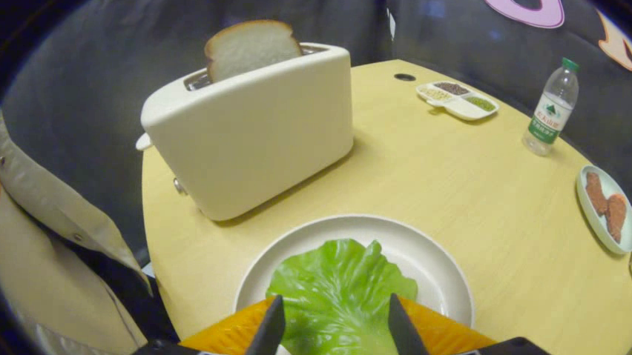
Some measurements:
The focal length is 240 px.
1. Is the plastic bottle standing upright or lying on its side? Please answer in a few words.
Standing upright.
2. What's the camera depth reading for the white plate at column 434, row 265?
~185 mm
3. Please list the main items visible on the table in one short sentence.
The table holds a toaster with a slice of bread, a plate with lettuce, a divided dish, a plastic bottle, and a dish of brown food pieces.
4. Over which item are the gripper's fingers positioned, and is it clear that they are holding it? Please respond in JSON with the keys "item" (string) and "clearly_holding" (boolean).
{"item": "lettuce", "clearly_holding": false}
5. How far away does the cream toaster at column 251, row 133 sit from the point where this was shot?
~207 mm
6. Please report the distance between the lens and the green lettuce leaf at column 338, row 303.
~139 mm
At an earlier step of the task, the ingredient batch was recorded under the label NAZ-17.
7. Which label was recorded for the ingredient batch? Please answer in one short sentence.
The ingredient batch was recorded under the label NAZ-17.
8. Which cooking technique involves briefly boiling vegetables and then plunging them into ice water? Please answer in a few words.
Blanching.
